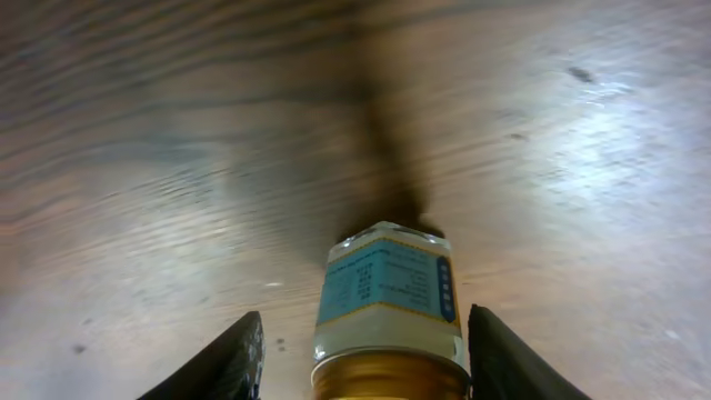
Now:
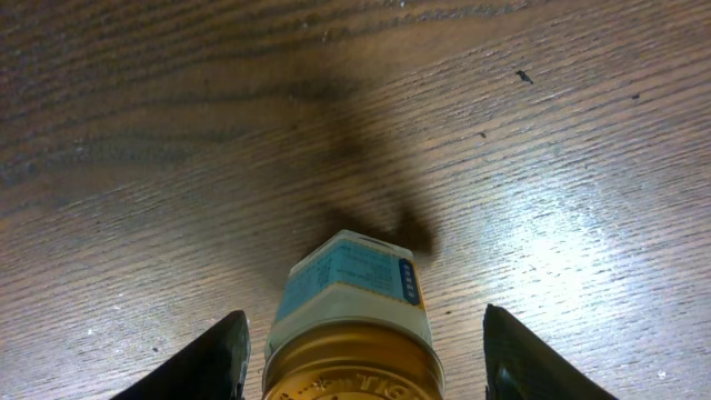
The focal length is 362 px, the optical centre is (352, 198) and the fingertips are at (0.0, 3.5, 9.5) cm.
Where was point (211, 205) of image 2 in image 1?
[235, 197]
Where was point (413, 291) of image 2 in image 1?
[450, 303]
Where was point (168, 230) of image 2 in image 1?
[199, 216]
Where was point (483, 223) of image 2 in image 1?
[513, 216]
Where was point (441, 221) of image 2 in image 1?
[476, 212]
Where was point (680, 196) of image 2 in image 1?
out of view
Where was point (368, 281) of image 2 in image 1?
[407, 296]
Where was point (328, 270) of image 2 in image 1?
[369, 279]
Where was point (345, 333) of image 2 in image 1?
[382, 364]
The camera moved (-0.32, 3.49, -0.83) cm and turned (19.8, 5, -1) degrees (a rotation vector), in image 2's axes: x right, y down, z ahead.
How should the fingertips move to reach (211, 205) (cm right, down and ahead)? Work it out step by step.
Match in image 1: (235, 197)
Lens distortion: small
Corrected for the turn = (235, 197) rotated by (-19.8, -5, 1) degrees = (189, 327)
Disparity in y = 327 - 205 = 122 px
Pixels from centre = 327 - 198 = 129 px
Depth = (focal length * move down - pixels from centre * move ahead) / disparity = (362 * 3.49 - 129 * (-0.83)) / 122 = (1263.38 - (-107.07)) / 122 = 1370.45 / 122 = 11.2 cm
Right of the camera = (x - centre x) * depth / focal length = (211 - 352) * 11.2 / 362 = -4.4 cm
Down from the camera = (y - centre y) * depth / focal length = (205 - 198) * 11.2 / 362 = 0.2 cm
Offset = (right, down, depth) - fingertips = (-4.4, 0.2, 11.2) - (0.0, 3.5, 9.5) = (-4.4, -3.3, 1.7) cm
Between the fingers? no
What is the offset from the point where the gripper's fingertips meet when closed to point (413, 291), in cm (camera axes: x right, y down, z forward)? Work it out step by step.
Match in image 1: (450, 303)
Lens distortion: small
Corrected for the turn = (450, 303) rotated by (-19.8, -5, 1) degrees = (428, 458)
Disparity in y = 458 - 291 = 167 px
Pixels from centre = 458 - 198 = 260 px
Depth = (focal length * move down - pixels from centre * move ahead) / disparity = (362 * 3.49 - 260 * (-0.83)) / 167 = (1263.38 - (-215.8)) / 167 = 1479.18 / 167 = 8.9 cm
Right of the camera = (x - centre x) * depth / focal length = (413 - 352) * 8.9 / 362 = 1.5 cm
Down from the camera = (y - centre y) * depth / focal length = (291 - 198) * 8.9 / 362 = 2.3 cm
Offset = (right, down, depth) - fingertips = (1.5, 2.3, 8.9) - (0.0, 3.5, 9.5) = (1.5, -1.2, -0.6) cm
Between the fingers? maybe
